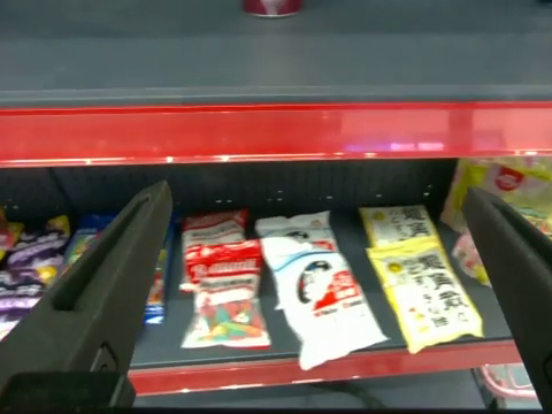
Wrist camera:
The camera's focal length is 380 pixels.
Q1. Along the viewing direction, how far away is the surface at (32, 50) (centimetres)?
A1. 30.2 cm.

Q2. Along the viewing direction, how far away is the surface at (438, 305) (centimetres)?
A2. 50.8 cm.

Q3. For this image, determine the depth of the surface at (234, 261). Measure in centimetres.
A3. 55.1 cm.

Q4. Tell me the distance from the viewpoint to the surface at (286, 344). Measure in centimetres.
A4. 48.9 cm.

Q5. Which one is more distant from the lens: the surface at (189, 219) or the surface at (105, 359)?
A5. The surface at (189, 219).

